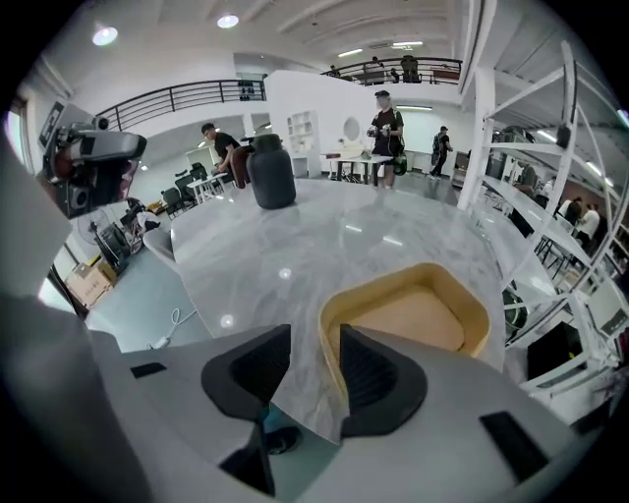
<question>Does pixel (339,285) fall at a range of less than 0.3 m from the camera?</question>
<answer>yes</answer>
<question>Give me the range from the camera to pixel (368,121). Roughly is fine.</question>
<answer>Seen from the camera, pixel (368,121) lies at a depth of 2.65 m.</answer>
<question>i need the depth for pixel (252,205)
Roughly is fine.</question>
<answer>From the viewpoint of this photo, pixel (252,205) is 0.51 m away.</answer>
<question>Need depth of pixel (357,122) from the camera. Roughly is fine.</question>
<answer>From the viewpoint of this photo, pixel (357,122) is 2.79 m away.</answer>
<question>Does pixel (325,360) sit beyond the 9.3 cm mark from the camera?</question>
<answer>yes</answer>
